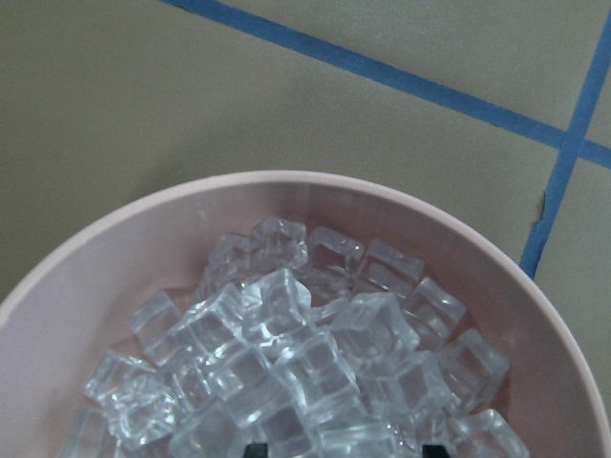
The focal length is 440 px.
[request] How far back from the lens is the point at 386,405? Roughly is fine.
[reply] Around 17cm.
[request] distance from camera to the point at 318,363? Roughly is fine.
[reply] Around 17cm.
[request] Which is the more faraway one, the point at 135,352 or the point at 115,47?
[reply] The point at 115,47.
[request] How far is the point at 371,314 from where the picture was taken? Roughly is fine.
[reply] Around 17cm.
